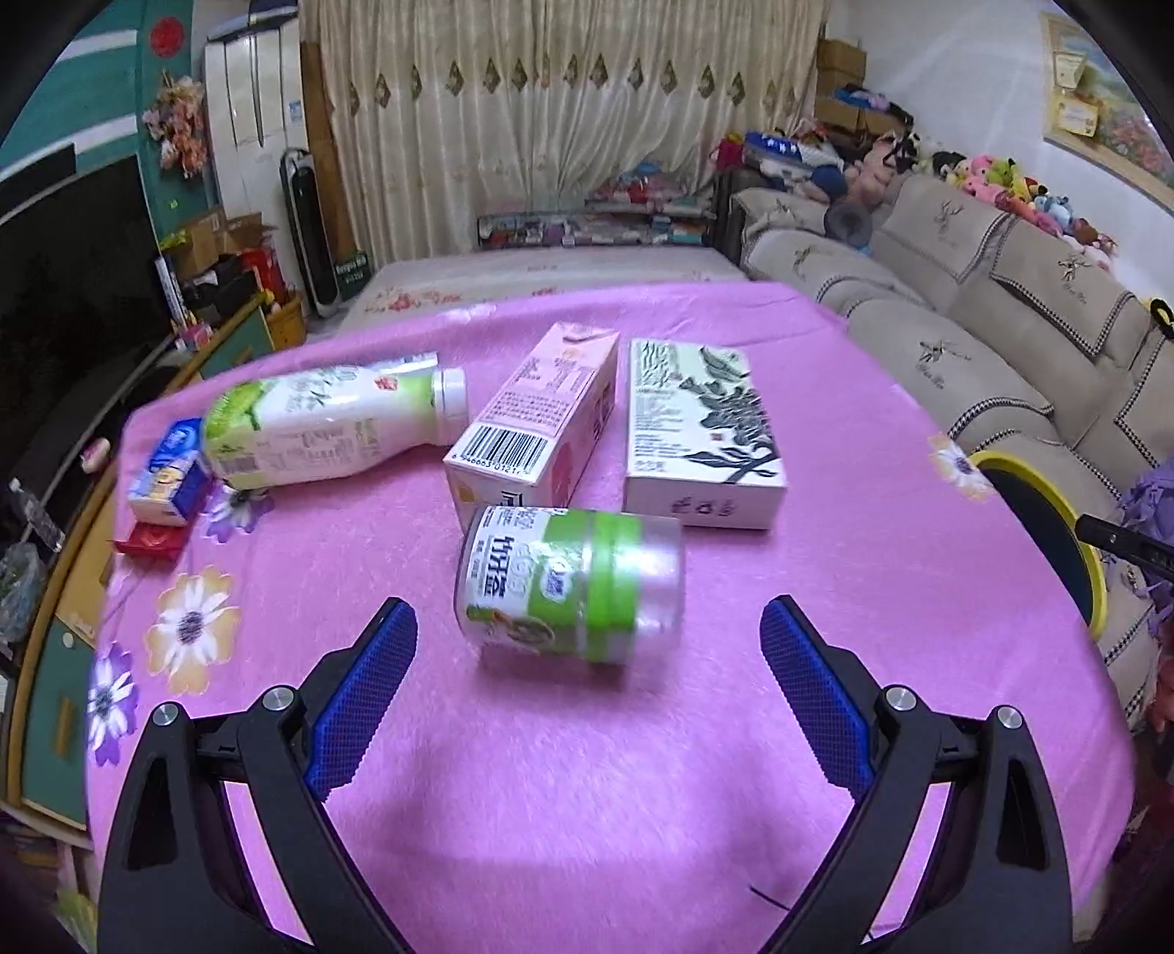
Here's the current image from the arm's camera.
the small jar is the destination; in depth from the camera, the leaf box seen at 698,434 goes closer
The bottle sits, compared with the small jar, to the left in the photo.
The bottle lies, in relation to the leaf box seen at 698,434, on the left side of it in the image.
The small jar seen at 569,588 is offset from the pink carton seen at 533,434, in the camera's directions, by 1.5 centimetres to the right, 4.8 centimetres down and 4.4 centimetres back.
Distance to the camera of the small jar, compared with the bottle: closer.
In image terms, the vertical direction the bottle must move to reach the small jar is down.
